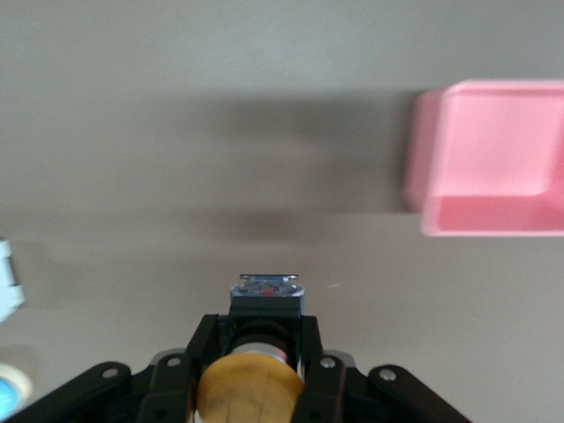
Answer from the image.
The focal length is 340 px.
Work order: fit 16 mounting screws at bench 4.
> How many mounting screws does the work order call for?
The work order calls for 16 mounting screws.
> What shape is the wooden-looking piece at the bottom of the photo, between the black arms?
Round
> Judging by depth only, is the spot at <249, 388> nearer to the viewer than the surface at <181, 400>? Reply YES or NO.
NO
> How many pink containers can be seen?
There is one pink container.
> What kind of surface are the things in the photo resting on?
A plain grey surface
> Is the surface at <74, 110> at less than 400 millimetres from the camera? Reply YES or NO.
YES
